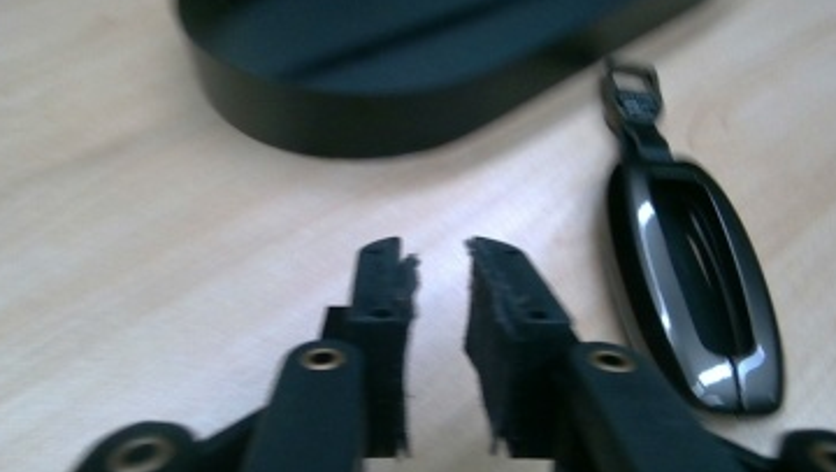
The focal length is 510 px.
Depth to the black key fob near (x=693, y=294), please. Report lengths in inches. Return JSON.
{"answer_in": 5.5}

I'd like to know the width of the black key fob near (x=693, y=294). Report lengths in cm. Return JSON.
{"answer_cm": 3.7}

